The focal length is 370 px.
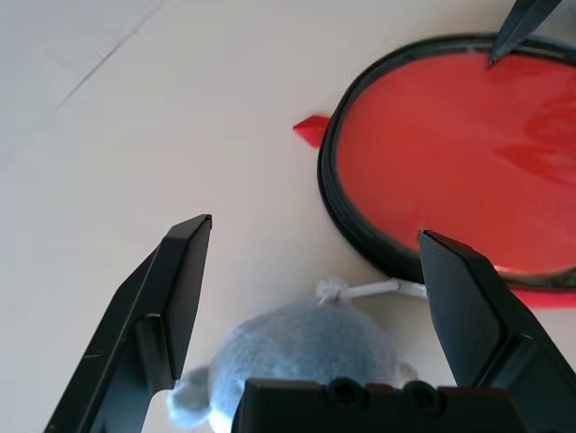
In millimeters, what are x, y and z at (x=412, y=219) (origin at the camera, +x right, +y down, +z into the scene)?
(75, 2, 224)

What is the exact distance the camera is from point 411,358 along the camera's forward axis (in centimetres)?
21.3

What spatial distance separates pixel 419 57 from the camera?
0.258 meters

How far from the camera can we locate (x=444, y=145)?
0.235 m

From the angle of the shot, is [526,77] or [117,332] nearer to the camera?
[117,332]

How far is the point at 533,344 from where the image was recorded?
7.6 centimetres

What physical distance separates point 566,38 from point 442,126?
111mm

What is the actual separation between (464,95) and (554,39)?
74 millimetres

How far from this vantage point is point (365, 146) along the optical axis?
246 mm

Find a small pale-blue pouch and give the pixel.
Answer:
[303,351]

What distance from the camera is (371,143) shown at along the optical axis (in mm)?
246

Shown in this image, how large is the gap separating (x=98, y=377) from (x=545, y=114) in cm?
26.7

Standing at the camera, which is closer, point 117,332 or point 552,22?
point 117,332

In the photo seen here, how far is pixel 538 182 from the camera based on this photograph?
0.216 m

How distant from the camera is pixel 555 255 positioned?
0.658ft

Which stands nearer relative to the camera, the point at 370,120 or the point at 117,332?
the point at 117,332

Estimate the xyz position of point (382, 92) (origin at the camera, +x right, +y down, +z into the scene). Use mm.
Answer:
(65, -86, 256)

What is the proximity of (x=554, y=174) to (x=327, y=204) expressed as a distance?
5.23 inches
